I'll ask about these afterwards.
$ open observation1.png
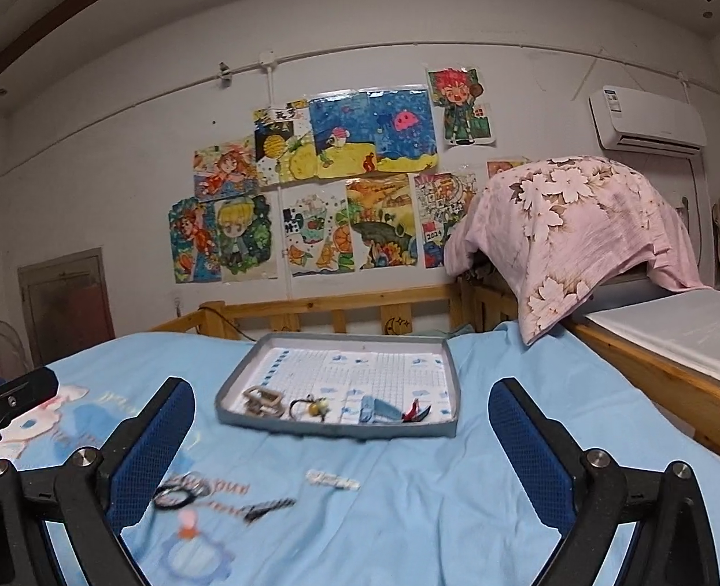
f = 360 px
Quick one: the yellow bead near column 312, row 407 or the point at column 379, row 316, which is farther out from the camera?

The point at column 379, row 316 is further.

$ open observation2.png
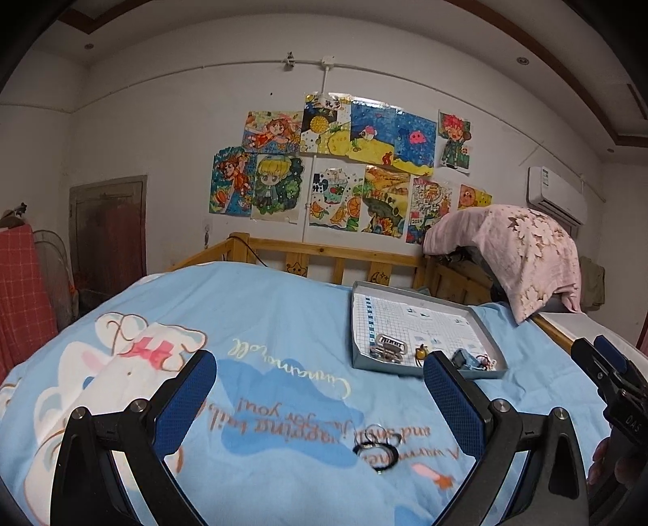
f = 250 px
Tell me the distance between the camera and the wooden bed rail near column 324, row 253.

Looks like 128.8cm.

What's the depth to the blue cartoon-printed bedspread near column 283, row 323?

The blue cartoon-printed bedspread near column 283, row 323 sits about 41.5cm away.

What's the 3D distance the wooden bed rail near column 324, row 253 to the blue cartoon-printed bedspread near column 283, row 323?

Around 90.4cm.

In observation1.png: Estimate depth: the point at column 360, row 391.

Looks like 56.0cm.

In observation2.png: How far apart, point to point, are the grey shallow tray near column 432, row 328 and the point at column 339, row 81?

About 132.7cm, straight-line.

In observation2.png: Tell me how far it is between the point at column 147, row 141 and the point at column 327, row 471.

It's about 176.1cm.

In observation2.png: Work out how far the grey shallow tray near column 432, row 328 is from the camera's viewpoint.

53.5cm from the camera.

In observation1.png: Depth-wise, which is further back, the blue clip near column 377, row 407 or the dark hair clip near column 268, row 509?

The blue clip, by depth.

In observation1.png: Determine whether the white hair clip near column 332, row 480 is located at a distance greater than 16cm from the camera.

yes

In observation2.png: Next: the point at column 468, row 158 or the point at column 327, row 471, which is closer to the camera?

The point at column 327, row 471, I think.

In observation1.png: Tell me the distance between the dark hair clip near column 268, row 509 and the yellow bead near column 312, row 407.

Looks like 20.6cm.

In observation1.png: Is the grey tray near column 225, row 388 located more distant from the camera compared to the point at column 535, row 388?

yes

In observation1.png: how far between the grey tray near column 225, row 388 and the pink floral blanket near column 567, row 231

Roughly 67.3cm.

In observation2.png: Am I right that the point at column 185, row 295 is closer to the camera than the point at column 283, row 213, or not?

yes

